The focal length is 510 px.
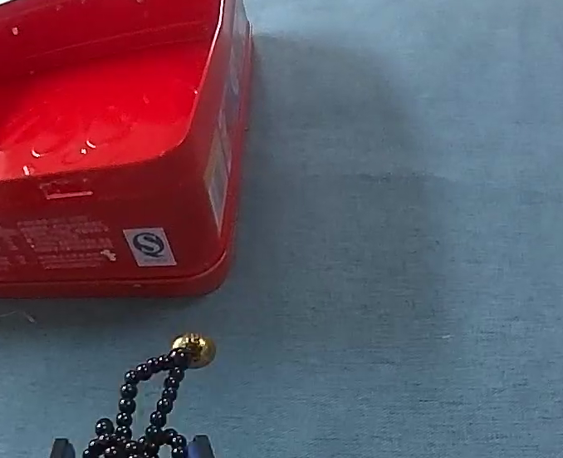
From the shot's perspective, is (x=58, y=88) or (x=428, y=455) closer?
(x=428, y=455)

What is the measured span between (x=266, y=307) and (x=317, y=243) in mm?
37

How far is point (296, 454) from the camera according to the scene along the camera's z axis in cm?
15.3

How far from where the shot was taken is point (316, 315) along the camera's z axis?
0.189 meters

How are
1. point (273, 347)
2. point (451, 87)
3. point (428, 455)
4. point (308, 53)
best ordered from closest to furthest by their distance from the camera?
point (428, 455), point (273, 347), point (451, 87), point (308, 53)

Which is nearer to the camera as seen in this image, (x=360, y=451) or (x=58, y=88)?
(x=360, y=451)

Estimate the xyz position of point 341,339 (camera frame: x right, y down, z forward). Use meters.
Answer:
(0.022, 0.038, 0.181)

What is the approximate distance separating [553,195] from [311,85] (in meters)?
0.147

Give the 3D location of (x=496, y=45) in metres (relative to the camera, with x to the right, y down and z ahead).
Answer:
(0.158, -0.131, 0.322)

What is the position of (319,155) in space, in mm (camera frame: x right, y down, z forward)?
(20, -36, 250)

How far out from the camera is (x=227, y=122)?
21.2 cm

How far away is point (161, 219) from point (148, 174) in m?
0.020

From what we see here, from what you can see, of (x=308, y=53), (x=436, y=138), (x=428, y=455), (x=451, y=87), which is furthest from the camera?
(x=308, y=53)

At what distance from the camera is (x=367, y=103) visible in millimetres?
278

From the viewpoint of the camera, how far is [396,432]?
15.6cm

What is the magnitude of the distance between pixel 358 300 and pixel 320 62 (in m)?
0.177

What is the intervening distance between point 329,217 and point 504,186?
0.294ft

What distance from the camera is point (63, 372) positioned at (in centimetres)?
17.7

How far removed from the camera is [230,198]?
0.213 m

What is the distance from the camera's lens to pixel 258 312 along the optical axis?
0.626 ft

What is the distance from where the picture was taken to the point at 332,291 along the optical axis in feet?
0.640

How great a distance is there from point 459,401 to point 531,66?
0.244 metres

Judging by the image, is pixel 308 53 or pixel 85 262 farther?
pixel 308 53
